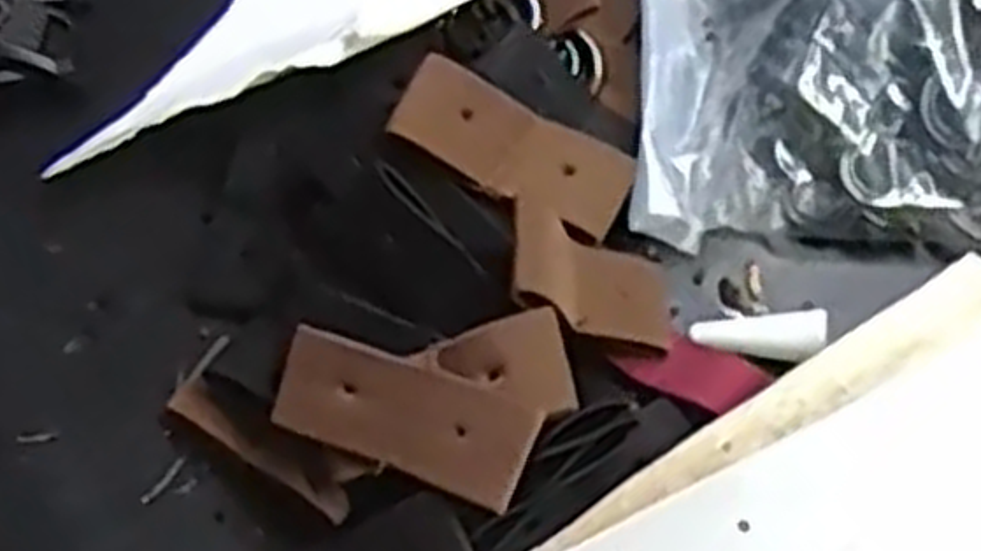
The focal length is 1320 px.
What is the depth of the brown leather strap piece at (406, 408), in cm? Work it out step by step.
Endpoints: (284, 365), (527, 462)
Real span ≈ 6.1 cm
Span in pixels = √((527 − 284)² + (462 − 365)²) = 262 px
Distance from the camera = focal length × real span ÷ span in pixels = 1320 × 6.1 ÷ 262 = 30.7 cm
